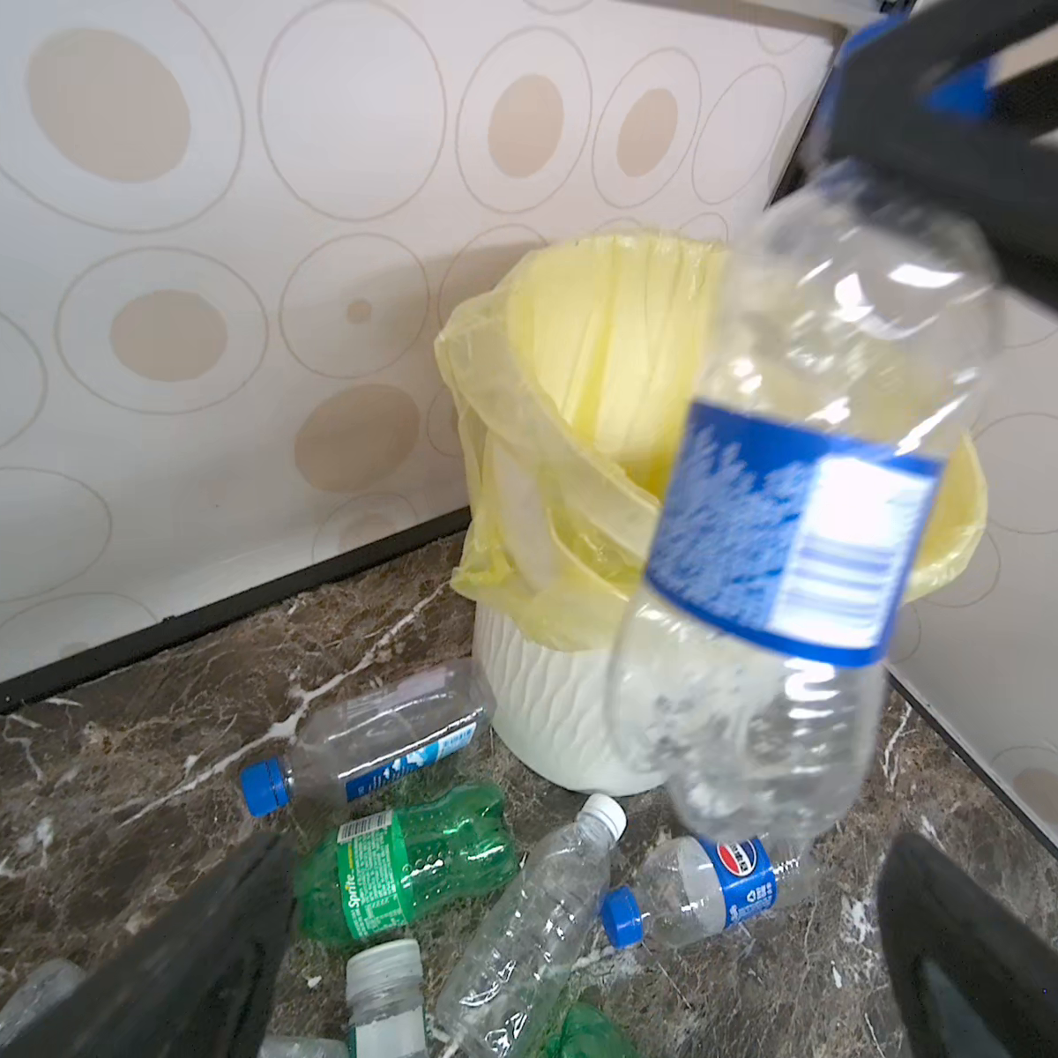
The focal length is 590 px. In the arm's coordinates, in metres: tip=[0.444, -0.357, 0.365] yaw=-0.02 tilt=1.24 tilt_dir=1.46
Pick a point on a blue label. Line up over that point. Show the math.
Blue label: pixel (796, 512)
Going straight down, the gripper lands: below the image
Gap right in the image ~ 0.033 m
Gap up in the image ~ 0.051 m
Image right, in the arm's axes = (cos(yaw), sin(yaw)) = (cos(-0.02), sin(-0.02)) = (1.000, -0.020)
Image up, in the arm's axes = (-sin(yaw), cos(yaw)) = (0.020, 1.000)
Move = gap right * image right + gap up * image up = 0.033 * (1.000, -0.020) + 0.051 * (0.020, 1.000) = (0.034, 0.050) m
Goal = tip + move = (0.444, -0.357) + (0.034, 0.050) = (0.478, -0.307) m
Distance to move = sqrt(0.034**2 + 0.050**2) = 0.060 m
Lined up before the move (within 0.02 m)? 0.060 >= 0.02, so no
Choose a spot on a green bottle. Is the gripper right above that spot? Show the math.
Green bottle: pixel (420, 857)
Going straight down, the gripper lands: below the image
Gap right in the image ~ -0.021 m
Gap up in the image ~ 0.082 m
Image right, in the arm's axes = (cos(yaw), sin(yaw)) = (cos(-0.02), sin(-0.02)) = (1.000, -0.020)
Image up, in the arm's axes = (-sin(yaw), cos(yaw)) = (0.020, 1.000)
Move = gap right * image right + gap up * image up = -0.021 * (1.000, -0.020) + 0.082 * (0.020, 1.000) = (-0.019, 0.082) m
Goal = tip + move = (0.444, -0.357) + (-0.019, 0.082) = (0.425, -0.275) m
Distance to move = sqrt((-0.019)**2 + 0.082**2) = 0.084 m
Lined up (within 0.02 m)? 0.084 >= 0.02, so no
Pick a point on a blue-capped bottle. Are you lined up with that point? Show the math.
Blue-capped bottle: pixel (378, 736)
Going straight down, the gripper lands: below the image
Gap right in the image ~ -0.059 m
Gap up in the image ~ 0.151 m
Image right, in the arm's axes = (cos(yaw), sin(yaw)) = (cos(-0.02), sin(-0.02)) = (1.000, -0.020)
Image up, in the arm's axes = (-sin(yaw), cos(yaw)) = (0.020, 1.000)
Move = gap right * image right + gap up * image up = -0.059 * (1.000, -0.020) + 0.151 * (0.020, 1.000) = (-0.056, 0.152) m
Goal = tip + move = (0.444, -0.357) + (-0.056, 0.152) = (0.388, -0.205) m
Distance to move = sqrt((-0.056)**2 + 0.152**2) = 0.162 m
Lined up (within 0.02 m)? 0.162 >= 0.02, so no
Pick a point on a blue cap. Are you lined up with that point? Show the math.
Blue cap: pixel (261, 777)
Going straight down, the gripper lands: below the image
Gap right in the image ~ -0.123 m
Gap up in the image ~ 0.123 m
Image right, in the arm's axes = (cos(yaw), sin(yaw)) = (cos(-0.02), sin(-0.02)) = (1.000, -0.020)
Image up, in the arm's axes = (-sin(yaw), cos(yaw)) = (0.020, 1.000)
Move = gap right * image right + gap up * image up = -0.123 * (1.000, -0.020) + 0.123 * (0.020, 1.000) = (-0.121, 0.125) m
Goal = tip + move = (0.444, -0.357) + (-0.121, 0.125) = (0.323, -0.232) m
Distance to move = sqrt((-0.121)**2 + 0.125**2) = 0.174 m
Lined up (within 0.02 m)? 0.174 >= 0.02, so no
